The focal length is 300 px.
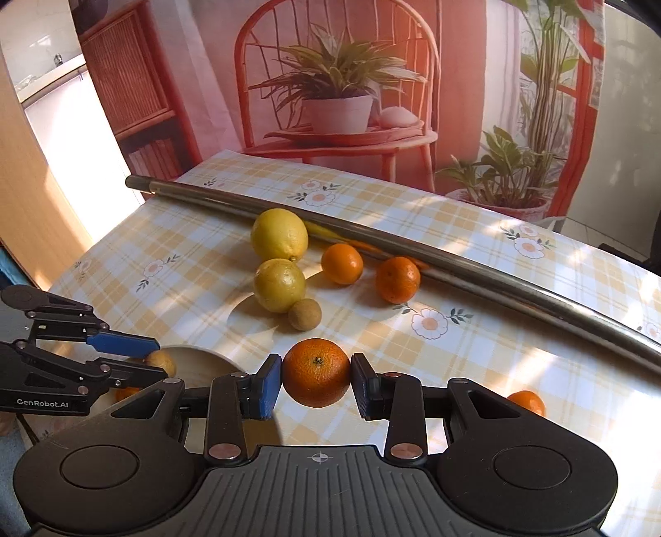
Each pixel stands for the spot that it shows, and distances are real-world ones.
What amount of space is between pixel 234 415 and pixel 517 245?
336 millimetres

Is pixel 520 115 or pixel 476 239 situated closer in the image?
pixel 476 239

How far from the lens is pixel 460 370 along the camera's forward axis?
0.212 m

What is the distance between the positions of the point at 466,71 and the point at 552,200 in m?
0.463

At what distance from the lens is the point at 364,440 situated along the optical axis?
19.0cm

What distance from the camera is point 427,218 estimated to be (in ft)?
1.108

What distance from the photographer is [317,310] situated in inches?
9.84

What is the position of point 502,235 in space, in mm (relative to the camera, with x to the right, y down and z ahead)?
(212, -61, 303)

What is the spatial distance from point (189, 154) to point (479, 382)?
68.9 centimetres

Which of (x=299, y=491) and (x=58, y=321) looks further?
(x=58, y=321)

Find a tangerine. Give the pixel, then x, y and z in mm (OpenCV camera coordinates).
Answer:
(316, 372), at (0, 35, 127)

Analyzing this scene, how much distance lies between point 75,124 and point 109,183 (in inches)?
11.84

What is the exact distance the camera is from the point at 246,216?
1.217ft

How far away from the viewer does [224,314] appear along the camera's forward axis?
28.4cm

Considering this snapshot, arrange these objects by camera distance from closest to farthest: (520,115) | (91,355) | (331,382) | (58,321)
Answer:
(331,382) → (58,321) → (91,355) → (520,115)

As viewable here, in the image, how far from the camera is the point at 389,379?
10.0 centimetres

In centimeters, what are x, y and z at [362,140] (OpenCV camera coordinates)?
(9.8, -31.4, 59.6)

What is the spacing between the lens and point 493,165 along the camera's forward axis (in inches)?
24.71
